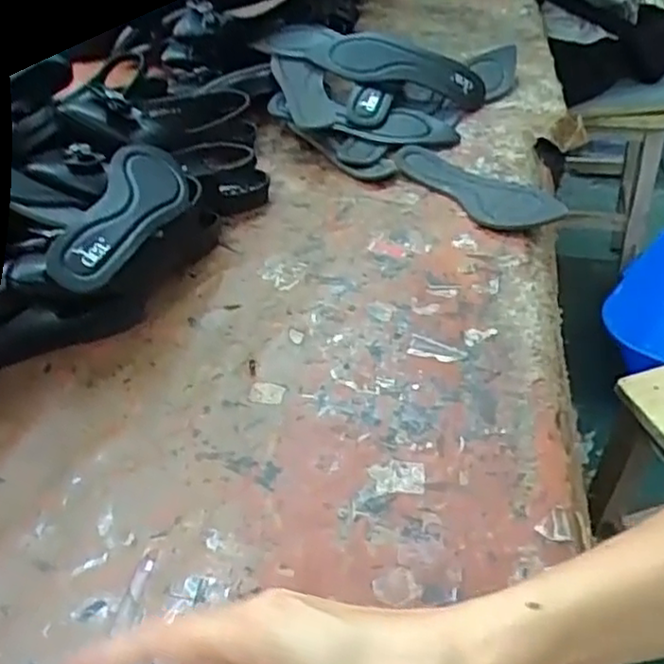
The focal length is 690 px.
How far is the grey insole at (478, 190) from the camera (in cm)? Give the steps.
Edge pixels: (395, 156), (564, 216)
Actual size: about 19.7 cm
Size in pixels = sqrt((564 - 395)^2 + (216 - 156)^2) = 179 px
Distance from the camera = focal length * actual size / size in pixels = 690 * 19.7 / 179 = 75.9 cm
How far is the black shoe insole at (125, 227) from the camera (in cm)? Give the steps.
Edge pixels: (49, 277), (174, 160)
Actual size: about 15.6 cm
Size in pixels = sqrt((174 - 49)^2 + (277 - 160)^2) = 171 px
Distance from the camera = focal length * actual size / size in pixels = 690 * 15.6 / 171 = 62.9 cm
